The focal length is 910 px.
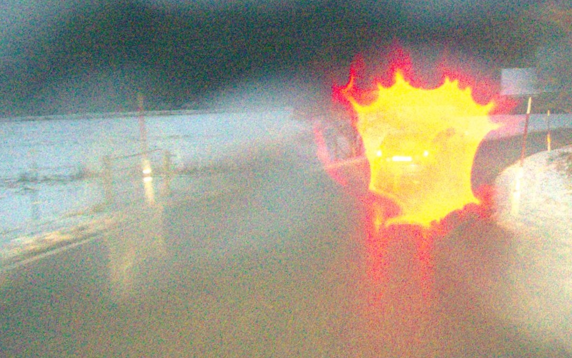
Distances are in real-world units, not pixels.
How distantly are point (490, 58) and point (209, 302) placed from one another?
10782mm

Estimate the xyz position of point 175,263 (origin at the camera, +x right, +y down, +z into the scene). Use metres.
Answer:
(-1.29, 0.94, 10.82)

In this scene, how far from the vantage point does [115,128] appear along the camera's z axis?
1898 centimetres

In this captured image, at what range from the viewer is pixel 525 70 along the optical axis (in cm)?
1756

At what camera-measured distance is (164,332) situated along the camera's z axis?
7.25m

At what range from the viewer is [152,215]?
1893cm

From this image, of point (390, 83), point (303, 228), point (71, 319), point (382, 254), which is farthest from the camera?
point (390, 83)

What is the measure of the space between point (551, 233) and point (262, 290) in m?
6.81

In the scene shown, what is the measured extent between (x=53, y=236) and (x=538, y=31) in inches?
379

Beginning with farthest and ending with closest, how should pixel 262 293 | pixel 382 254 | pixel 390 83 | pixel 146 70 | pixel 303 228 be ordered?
pixel 390 83, pixel 146 70, pixel 303 228, pixel 382 254, pixel 262 293

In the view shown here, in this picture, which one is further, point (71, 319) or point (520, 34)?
point (520, 34)

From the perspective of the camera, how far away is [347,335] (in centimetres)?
713

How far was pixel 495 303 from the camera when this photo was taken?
8640 millimetres

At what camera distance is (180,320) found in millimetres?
7784

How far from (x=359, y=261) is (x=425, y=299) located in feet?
8.57

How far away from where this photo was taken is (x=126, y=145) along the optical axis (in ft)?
62.3

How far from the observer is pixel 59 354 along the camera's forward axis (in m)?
6.57

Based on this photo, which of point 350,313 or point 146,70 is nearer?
point 350,313

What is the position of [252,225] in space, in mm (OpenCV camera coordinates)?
(-560, 744, 15530)

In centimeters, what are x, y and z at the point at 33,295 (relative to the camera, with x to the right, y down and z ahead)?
(-235, 103, 872)

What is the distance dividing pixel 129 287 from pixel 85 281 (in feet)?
2.25

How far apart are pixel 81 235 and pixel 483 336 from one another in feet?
26.7

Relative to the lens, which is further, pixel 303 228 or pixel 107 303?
pixel 303 228
